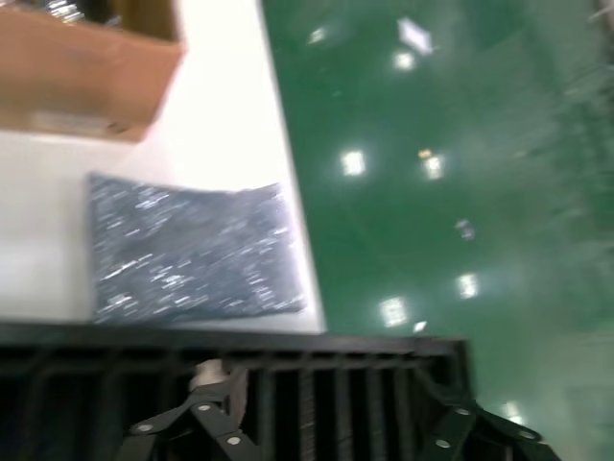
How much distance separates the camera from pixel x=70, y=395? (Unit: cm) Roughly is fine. 24 centimeters
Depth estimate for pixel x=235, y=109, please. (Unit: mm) 526 millimeters
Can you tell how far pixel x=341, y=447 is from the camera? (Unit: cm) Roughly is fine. 33 centimeters
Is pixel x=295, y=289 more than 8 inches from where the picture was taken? yes
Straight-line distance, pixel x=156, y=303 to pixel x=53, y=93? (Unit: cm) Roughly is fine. 21 centimeters
